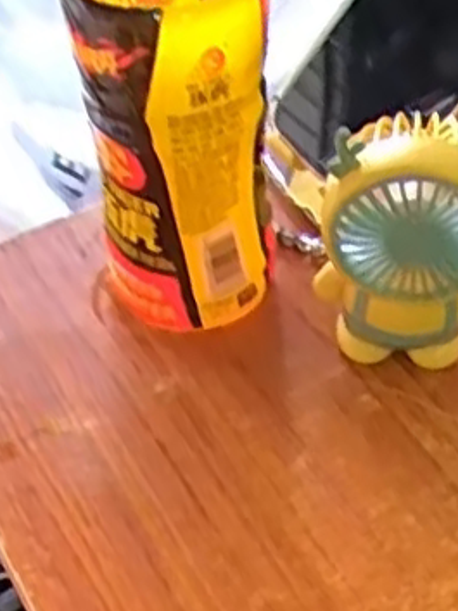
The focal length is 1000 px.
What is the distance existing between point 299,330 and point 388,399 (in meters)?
0.050

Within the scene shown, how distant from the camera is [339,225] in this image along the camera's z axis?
35.2 cm

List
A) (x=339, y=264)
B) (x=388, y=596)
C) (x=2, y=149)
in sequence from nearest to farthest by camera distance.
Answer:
1. (x=388, y=596)
2. (x=339, y=264)
3. (x=2, y=149)

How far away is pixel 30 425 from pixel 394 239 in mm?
163

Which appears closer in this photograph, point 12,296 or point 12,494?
point 12,494

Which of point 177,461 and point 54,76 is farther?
point 54,76

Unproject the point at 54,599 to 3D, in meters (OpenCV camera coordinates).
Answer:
(-0.062, 0.105, 0.354)

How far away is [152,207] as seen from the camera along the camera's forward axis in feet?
1.278

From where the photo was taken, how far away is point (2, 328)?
1.434 feet

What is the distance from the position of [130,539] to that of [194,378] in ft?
0.254

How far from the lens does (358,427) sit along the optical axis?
394 mm

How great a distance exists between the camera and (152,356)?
425 millimetres

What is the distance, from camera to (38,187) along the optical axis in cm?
73.1

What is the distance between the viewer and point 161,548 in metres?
0.362

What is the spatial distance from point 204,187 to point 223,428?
3.74 inches

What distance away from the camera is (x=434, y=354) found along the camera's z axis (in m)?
0.408

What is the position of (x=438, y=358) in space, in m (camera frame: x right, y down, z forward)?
(0.087, 0.022, 0.409)

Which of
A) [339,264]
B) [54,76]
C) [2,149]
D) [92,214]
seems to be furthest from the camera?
[54,76]

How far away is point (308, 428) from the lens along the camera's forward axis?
1.290 feet

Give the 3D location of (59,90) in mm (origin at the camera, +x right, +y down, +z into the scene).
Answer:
(-138, -175, 852)

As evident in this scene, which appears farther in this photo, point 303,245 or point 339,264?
point 303,245

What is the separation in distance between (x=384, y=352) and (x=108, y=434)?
0.390ft

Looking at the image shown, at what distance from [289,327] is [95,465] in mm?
103
